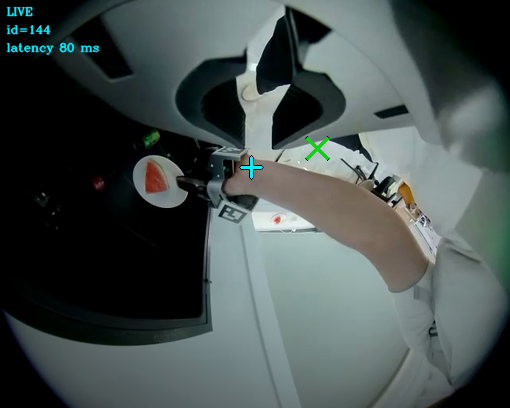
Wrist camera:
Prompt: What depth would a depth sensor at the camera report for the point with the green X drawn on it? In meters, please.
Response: 1.059

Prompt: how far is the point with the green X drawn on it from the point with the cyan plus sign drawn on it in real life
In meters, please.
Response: 1.184

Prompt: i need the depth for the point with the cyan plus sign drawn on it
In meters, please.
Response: 0.199

